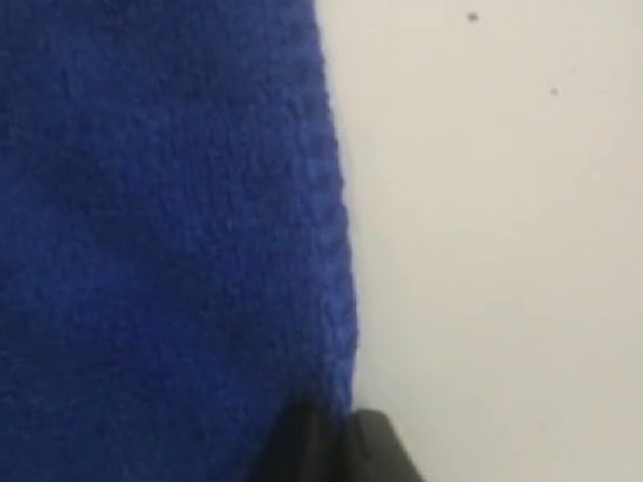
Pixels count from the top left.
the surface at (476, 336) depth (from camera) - 12.2 cm.
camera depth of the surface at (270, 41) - 11.0 cm.
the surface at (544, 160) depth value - 11.6 cm.
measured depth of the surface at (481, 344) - 12.3 cm.
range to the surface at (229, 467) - 12.2 cm.
